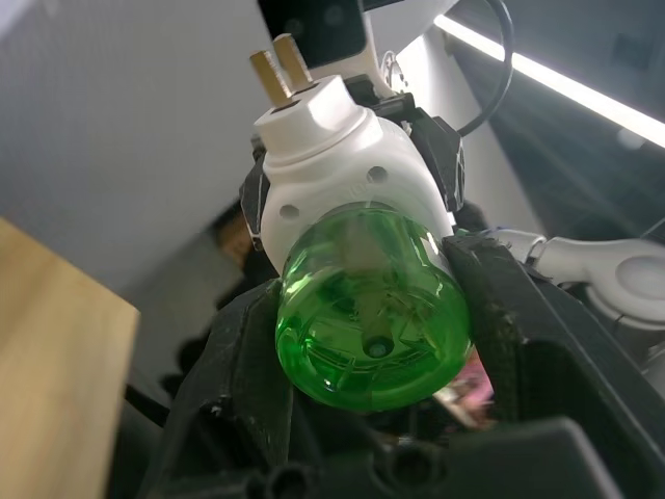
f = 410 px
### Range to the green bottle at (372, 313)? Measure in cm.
The camera is 8.4 cm from the green bottle at (372, 313).

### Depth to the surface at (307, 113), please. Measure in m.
Maybe 0.097 m.

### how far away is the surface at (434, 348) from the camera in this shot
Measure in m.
That's 0.086 m.

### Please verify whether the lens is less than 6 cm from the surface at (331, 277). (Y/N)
N.

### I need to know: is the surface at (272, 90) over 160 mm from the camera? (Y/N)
N.

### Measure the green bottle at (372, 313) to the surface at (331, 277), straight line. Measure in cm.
I get 1.1 cm.

